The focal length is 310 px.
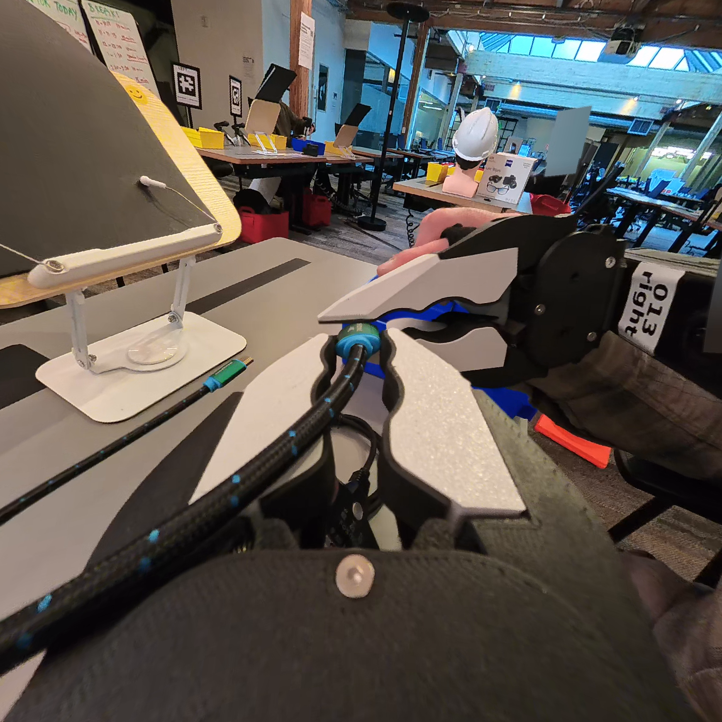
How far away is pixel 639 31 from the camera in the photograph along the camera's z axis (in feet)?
15.66

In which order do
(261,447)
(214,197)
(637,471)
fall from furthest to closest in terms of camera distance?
(214,197) > (637,471) > (261,447)

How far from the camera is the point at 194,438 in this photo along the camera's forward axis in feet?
0.25

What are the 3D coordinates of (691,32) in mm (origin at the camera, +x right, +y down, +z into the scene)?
(4765, -4775, 4547)

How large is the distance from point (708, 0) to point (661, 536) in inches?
279.12

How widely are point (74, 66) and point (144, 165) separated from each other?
123 mm

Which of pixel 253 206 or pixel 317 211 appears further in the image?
pixel 317 211

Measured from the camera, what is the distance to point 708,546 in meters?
1.14

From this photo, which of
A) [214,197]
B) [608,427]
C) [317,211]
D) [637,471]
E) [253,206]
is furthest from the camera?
[317,211]

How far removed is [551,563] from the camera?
5.5cm

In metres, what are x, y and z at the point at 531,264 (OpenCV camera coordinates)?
(0.085, -0.049, 0.157)

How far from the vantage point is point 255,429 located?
3.13 inches

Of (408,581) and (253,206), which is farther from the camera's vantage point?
(253,206)

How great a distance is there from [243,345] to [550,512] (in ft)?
1.64

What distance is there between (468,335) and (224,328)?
1.541ft

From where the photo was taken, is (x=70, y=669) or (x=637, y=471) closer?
(x=70, y=669)

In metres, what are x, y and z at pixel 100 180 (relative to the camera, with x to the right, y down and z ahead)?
(-0.283, -0.197, 0.331)

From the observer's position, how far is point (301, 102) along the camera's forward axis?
389.8 cm

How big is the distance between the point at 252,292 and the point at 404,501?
25.89 inches

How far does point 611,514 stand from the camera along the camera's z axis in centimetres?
117.8

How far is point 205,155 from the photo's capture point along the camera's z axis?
206.6 centimetres

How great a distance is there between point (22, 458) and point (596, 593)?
1.518 ft

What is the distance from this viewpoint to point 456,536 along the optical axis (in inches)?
2.49
